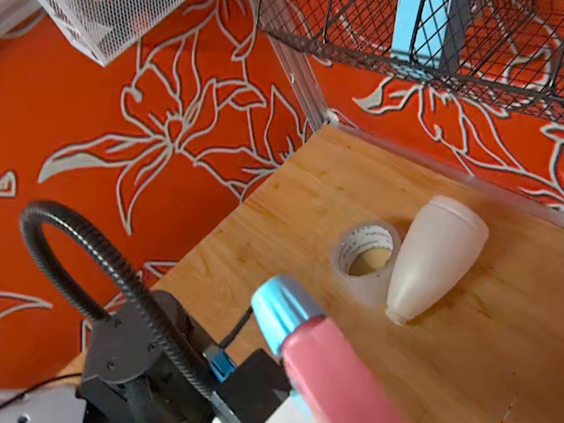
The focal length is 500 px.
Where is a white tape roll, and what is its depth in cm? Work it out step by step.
Location: (370, 236)
Edges: (353, 297), (373, 221)
Size in the image = √((373 - 353)² + (297 - 221)²) = 79 px
Physical size ≈ 10.1 cm
Depth = focal length · physical size / size in the image = 500 · 10.1 / 79 = 63.9 cm
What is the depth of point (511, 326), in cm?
54.2
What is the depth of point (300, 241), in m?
0.77
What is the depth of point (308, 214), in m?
0.80
